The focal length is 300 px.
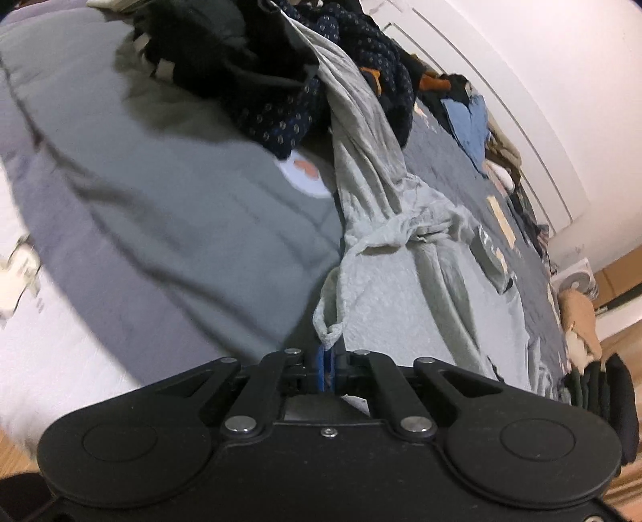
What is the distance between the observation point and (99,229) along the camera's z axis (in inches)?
5.88

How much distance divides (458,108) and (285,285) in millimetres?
1160

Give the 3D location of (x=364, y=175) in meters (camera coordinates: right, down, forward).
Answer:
(0.034, -0.087, 0.287)

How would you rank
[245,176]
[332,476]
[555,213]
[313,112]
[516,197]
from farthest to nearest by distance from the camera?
1. [555,213]
2. [516,197]
3. [313,112]
4. [245,176]
5. [332,476]

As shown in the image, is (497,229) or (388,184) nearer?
(388,184)

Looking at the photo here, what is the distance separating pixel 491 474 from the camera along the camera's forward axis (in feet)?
0.131

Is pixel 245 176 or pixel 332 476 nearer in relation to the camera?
pixel 332 476

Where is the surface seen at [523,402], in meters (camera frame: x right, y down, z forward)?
(0.050, 0.036, 0.060)

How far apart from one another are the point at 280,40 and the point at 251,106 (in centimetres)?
6.4

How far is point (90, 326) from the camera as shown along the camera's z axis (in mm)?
127

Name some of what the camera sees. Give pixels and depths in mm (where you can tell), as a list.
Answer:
- light grey garment [404,257]
- dark grey quilt [168,225]: 163 mm

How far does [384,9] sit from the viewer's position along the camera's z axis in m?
1.351

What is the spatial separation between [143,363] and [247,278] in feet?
0.272

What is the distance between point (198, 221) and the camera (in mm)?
175

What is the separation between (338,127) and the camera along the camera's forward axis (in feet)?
0.931

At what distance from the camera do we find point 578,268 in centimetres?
149.1

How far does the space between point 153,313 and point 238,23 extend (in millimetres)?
199

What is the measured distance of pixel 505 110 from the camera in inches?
54.95
